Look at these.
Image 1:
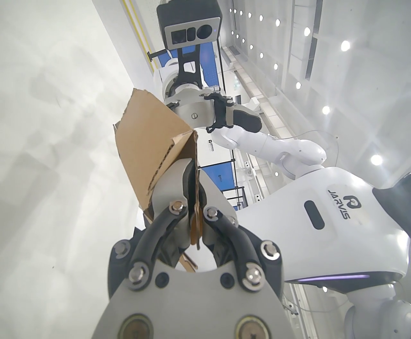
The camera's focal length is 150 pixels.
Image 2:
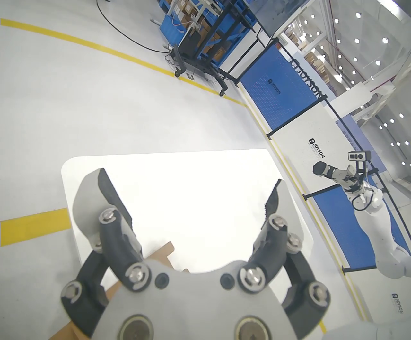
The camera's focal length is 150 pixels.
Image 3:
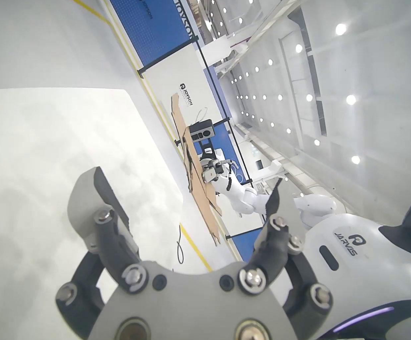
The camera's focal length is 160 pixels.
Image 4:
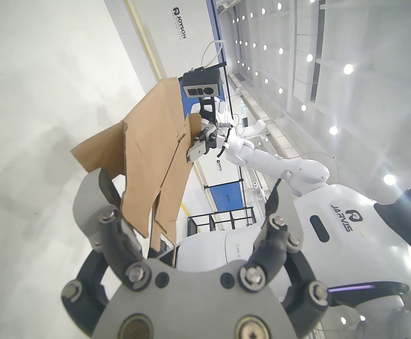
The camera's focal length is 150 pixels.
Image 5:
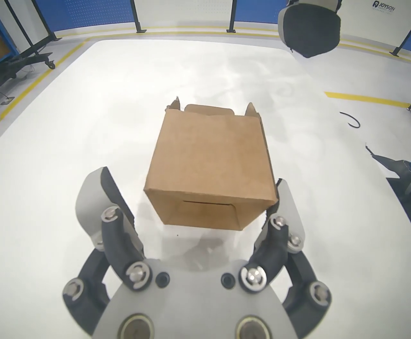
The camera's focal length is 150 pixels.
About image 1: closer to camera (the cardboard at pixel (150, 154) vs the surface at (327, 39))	cardboard at pixel (150, 154)
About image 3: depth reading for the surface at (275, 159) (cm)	633.4
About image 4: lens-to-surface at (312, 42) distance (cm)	355.7
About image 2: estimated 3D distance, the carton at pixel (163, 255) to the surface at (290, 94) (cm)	361.7
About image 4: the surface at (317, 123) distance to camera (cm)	421.1
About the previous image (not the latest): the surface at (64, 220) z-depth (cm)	21.8
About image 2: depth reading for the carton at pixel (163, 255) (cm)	27.8
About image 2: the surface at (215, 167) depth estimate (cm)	52.4
